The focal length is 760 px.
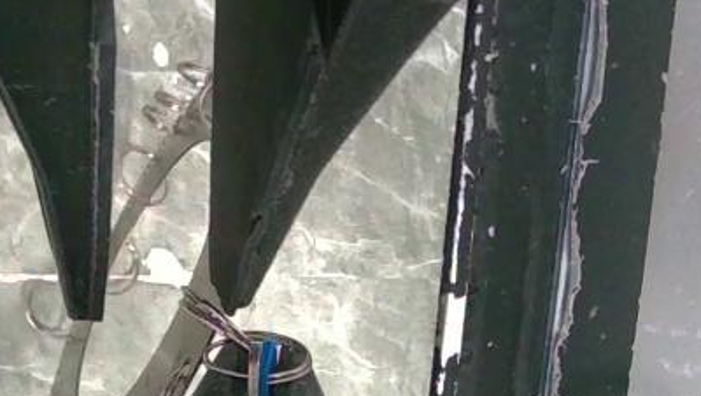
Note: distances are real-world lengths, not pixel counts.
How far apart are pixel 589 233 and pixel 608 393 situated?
0.284 ft

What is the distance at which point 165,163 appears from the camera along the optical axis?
0.289 m

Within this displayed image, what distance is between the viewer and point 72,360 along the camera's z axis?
0.907 feet

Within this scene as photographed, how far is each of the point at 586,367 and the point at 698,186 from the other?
0.115 meters

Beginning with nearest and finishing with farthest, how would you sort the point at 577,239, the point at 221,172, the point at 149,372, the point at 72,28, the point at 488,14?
1. the point at 72,28
2. the point at 221,172
3. the point at 149,372
4. the point at 488,14
5. the point at 577,239

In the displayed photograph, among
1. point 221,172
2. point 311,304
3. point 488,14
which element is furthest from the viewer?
point 488,14

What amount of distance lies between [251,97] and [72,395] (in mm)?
200

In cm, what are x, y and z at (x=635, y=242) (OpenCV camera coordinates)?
(14.5, 2.4, 39.6)

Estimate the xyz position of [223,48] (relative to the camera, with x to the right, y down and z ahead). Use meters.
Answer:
(-0.022, -0.026, 0.135)

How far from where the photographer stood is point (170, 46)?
0.943 ft

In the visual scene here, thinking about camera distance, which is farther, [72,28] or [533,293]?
[533,293]

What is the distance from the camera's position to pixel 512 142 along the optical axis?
1.183 ft

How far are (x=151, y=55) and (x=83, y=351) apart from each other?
11.5 cm

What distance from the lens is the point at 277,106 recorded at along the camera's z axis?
11.2cm

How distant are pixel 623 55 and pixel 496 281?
127mm

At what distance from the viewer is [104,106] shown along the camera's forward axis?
0.318 feet

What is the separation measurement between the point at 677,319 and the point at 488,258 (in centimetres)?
13.1

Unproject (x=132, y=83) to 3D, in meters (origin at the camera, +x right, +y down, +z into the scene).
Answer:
(-0.081, -0.042, 0.282)

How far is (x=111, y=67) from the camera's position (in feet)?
0.309

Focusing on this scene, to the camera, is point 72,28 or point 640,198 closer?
point 72,28

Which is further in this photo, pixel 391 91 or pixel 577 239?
pixel 577 239

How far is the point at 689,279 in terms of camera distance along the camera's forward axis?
417 millimetres

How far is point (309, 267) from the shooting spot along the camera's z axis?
0.319m
